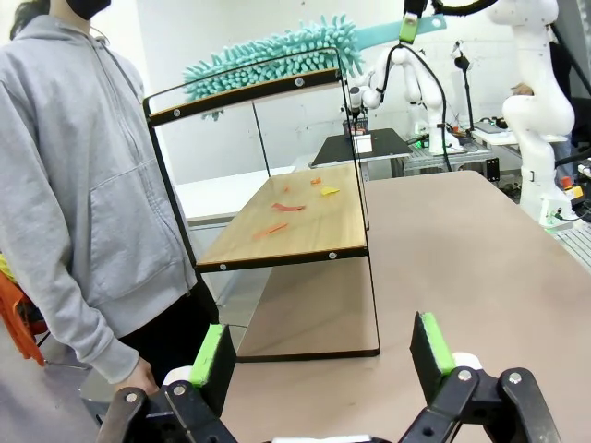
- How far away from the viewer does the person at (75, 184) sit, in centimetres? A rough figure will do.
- 44 cm.
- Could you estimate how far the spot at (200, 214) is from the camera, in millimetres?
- 1176 mm.
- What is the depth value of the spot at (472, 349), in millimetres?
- 367 mm.
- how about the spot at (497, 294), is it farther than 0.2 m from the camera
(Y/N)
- Y.
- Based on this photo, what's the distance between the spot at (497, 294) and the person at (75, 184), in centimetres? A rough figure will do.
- 68 cm.
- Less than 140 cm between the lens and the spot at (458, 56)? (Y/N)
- N.
